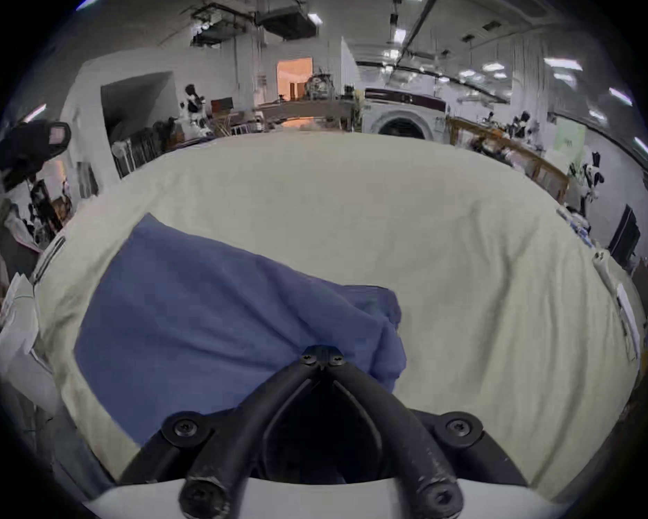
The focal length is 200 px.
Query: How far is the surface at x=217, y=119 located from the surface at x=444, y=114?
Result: Roughly 172.6 inches.
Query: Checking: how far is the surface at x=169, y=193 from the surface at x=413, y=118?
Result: Roughly 56.4 inches.
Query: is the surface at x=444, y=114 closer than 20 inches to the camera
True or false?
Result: False.
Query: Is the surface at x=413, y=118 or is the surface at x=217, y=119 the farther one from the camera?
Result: The surface at x=217, y=119.
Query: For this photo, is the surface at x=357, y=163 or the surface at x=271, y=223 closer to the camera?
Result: The surface at x=271, y=223.
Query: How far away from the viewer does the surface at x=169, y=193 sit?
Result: Roughly 12.2 inches.
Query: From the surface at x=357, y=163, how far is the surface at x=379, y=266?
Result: Roughly 11.5 inches.
